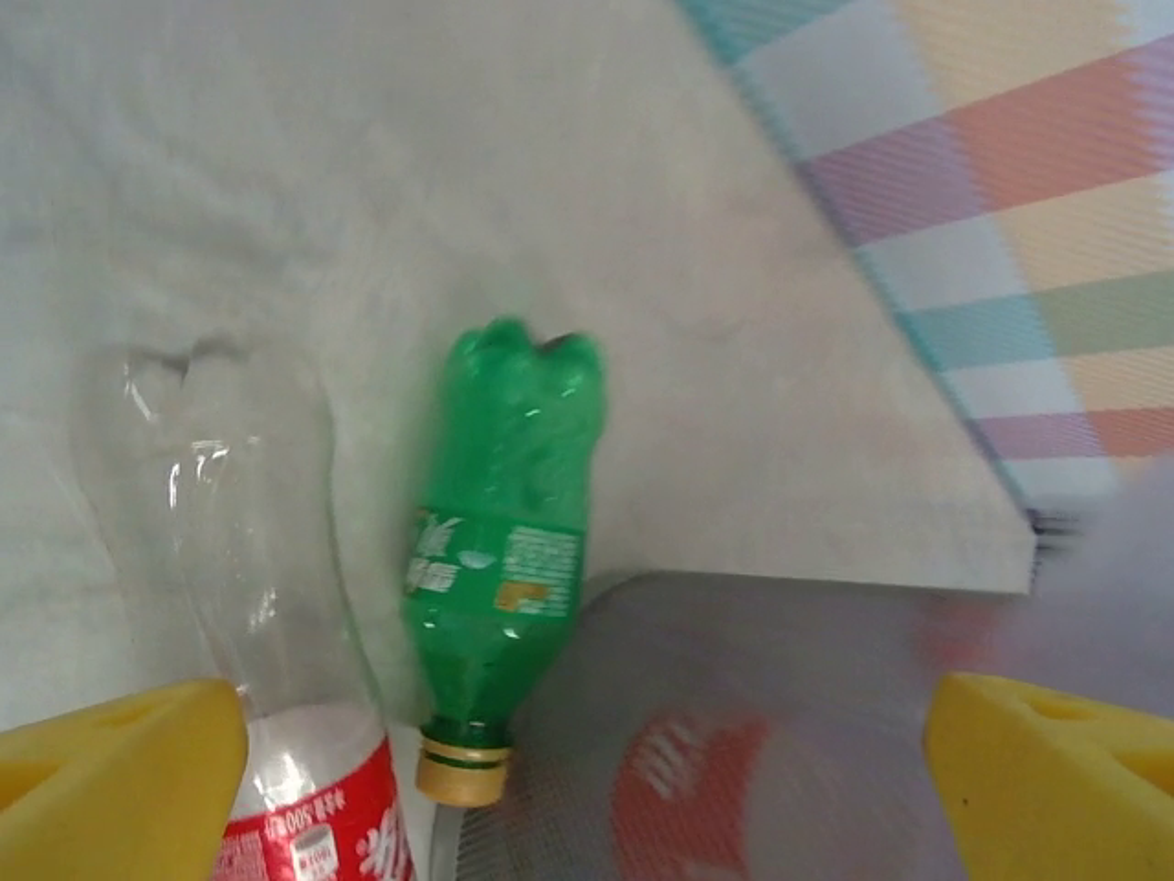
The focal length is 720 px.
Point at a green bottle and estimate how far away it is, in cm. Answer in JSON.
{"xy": [499, 549], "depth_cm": 23.0}
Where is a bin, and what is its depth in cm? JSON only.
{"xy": [789, 698], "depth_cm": 21.1}
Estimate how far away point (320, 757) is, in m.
0.189
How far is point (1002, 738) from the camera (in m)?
0.077
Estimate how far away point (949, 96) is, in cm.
40.6
